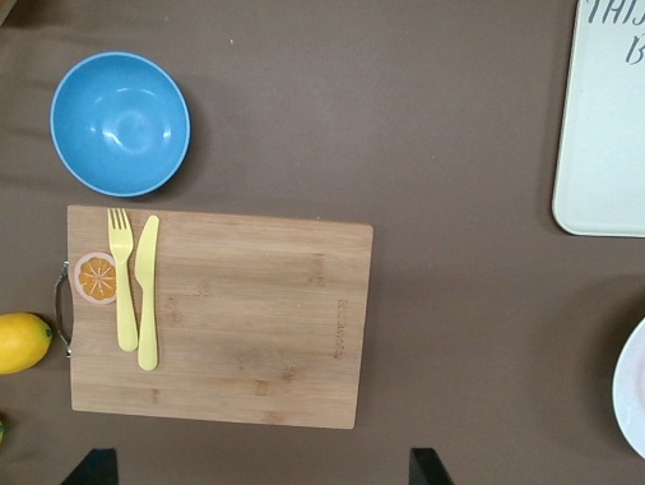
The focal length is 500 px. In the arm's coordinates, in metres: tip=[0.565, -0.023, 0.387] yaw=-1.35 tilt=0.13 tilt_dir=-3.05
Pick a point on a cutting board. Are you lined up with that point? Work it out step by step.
Cutting board: at (261, 298)
Going straight down, the gripper lands at: (291, 254)
Error right in the picture: about -0.034 m
Error up in the picture: about -0.048 m
Picture right, in the arm's axes = (cos(yaw), sin(yaw)) = (cos(-1.35), sin(-1.35)) = (0.219, -0.976)
Picture up, in the arm's axes = (-sin(yaw), cos(yaw)) = (0.976, 0.219)
Move = error right * picture right + error up * picture up = -0.034 * (0.219, -0.976) + (-0.048) * (0.976, 0.219) = (-0.054, 0.023) m
Goal = tip + move = (0.565, -0.023) + (-0.054, 0.023) = (0.511, 0.000) m
Length of the move = sqrt((-0.054)^2 + 0.023^2) = 0.059 m
Lined up (within 0.02 m)? 0.059 >= 0.02, so no
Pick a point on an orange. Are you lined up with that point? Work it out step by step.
Orange: at (94, 269)
Going straight down, the gripper lands at: (291, 254)
Error right in the picture: about -0.214 m
Error up in the picture: about -0.011 m
Picture right, in the arm's axes = (cos(yaw), sin(yaw)) = (cos(-1.35), sin(-1.35)) = (0.219, -0.976)
Picture up, in the arm's axes = (-sin(yaw), cos(yaw)) = (0.976, 0.219)
Move = error right * picture right + error up * picture up = -0.214 * (0.219, -0.976) + (-0.011) * (0.976, 0.219) = (-0.058, 0.206) m
Goal = tip + move = (0.565, -0.023) + (-0.058, 0.206) = (0.507, 0.183) m
Length of the move = sqrt((-0.058)^2 + 0.206^2) = 0.214 m
Lined up (within 0.02 m)? 0.214 >= 0.02, so no
